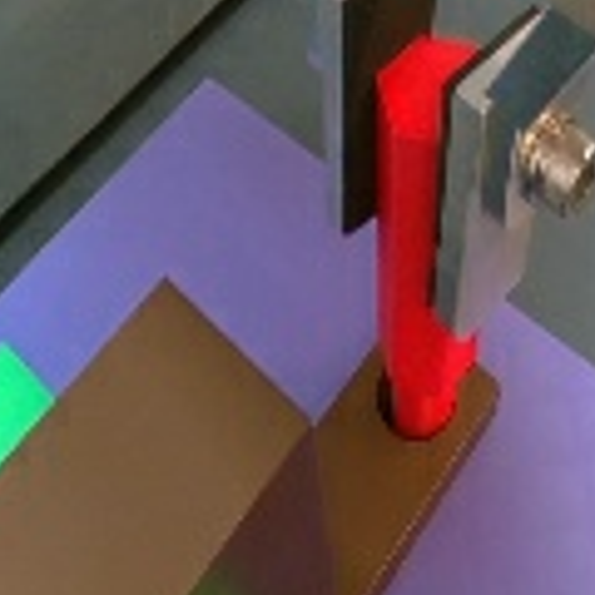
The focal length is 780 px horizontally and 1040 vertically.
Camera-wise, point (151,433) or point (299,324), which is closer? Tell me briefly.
Point (151,433), I think.
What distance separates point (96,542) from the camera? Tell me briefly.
It's about 0.104 m away.
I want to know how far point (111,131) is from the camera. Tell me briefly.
I'd estimate 0.348 m.
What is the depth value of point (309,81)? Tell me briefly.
Somewhere near 0.344 m.
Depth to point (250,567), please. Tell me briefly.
I'd say 0.110 m.
